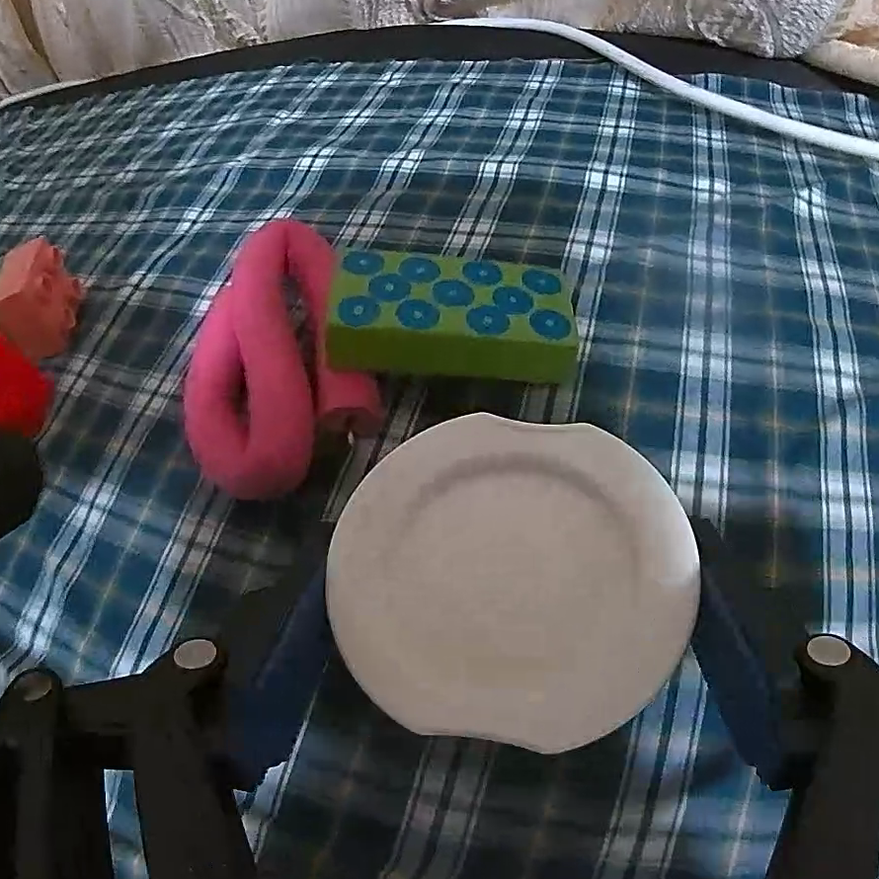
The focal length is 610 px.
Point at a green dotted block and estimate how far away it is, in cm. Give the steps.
Pixel: (400, 312)
Opposite edges: (327, 307), (575, 324)
Size in the image = √((575 - 327)² + (324 - 307)²) = 249 px
Real size ≈ 5.9 cm
Distance = focal length · real size / size in the image = 610 · 5.9 / 249 = 14.5 cm
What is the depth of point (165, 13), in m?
0.31
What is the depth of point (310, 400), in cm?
13.7
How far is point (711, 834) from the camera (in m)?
0.09
